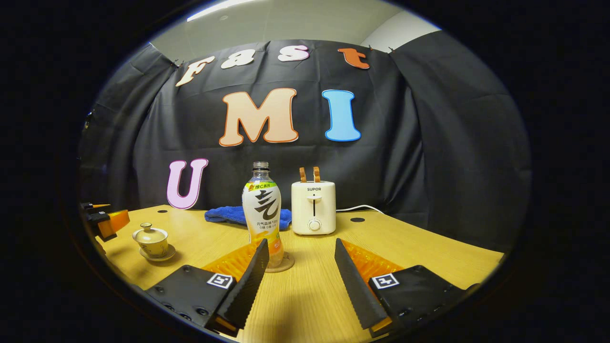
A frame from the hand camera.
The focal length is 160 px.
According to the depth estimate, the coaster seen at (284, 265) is two hundred fifty-eight millimetres from the camera.
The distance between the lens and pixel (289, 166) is seven hundred five millimetres.
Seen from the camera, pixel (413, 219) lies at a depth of six hundred sixty-six millimetres.
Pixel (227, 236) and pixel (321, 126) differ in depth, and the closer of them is pixel (227, 236).
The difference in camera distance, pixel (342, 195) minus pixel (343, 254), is five hundred ninety-two millimetres.
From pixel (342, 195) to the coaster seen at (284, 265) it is five hundred five millimetres.
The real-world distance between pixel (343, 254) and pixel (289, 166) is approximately six hundred fifteen millimetres.
